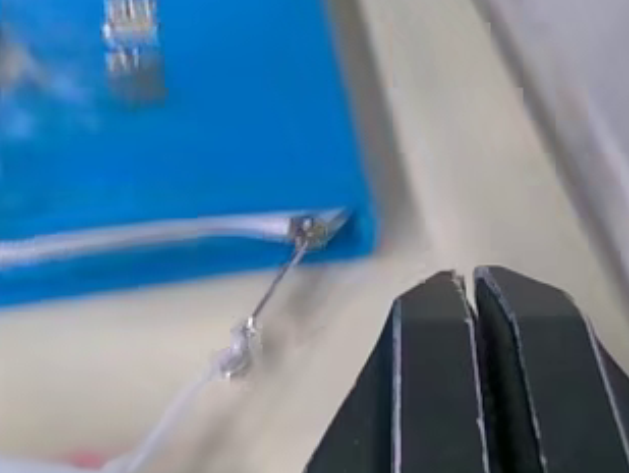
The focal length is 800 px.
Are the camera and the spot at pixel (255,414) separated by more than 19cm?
No
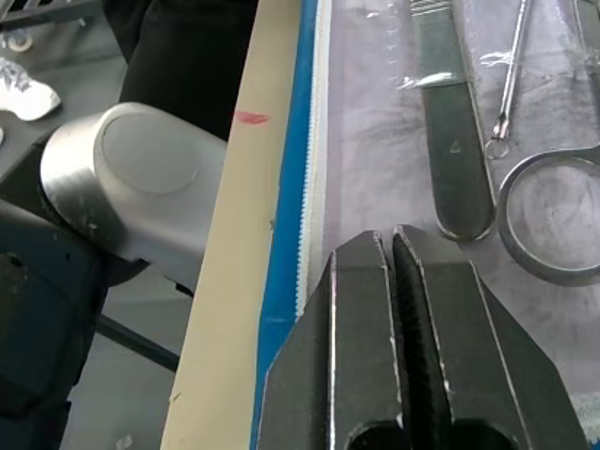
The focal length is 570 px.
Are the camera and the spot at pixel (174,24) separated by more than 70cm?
Yes
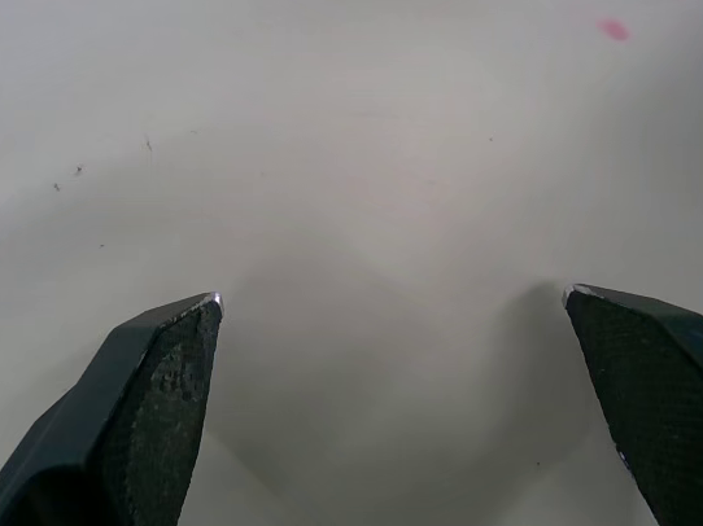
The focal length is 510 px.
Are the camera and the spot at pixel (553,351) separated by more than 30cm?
No
